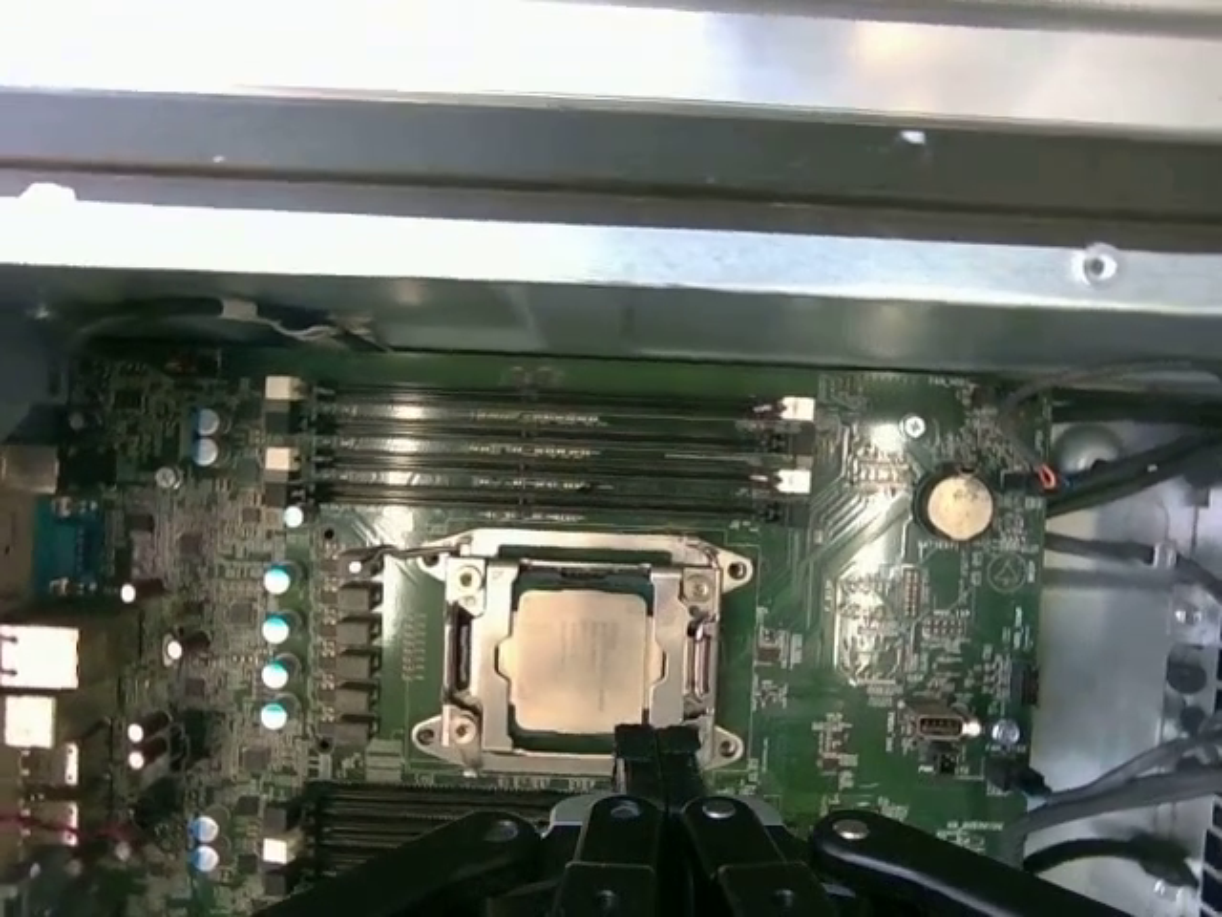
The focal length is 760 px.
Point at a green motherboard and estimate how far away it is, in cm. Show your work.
Pixel: (260, 497)
Edge pixels: (111, 632), (1033, 632)
Size in the image = 1033 - 111 = 922 px
Actual size: about 28.1 cm
Depth = focal length * actual size / size in the image = 760 * 28.1 / 922 = 23.2 cm
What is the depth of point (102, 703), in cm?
22.5
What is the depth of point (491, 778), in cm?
23.5
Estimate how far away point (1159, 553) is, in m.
0.246
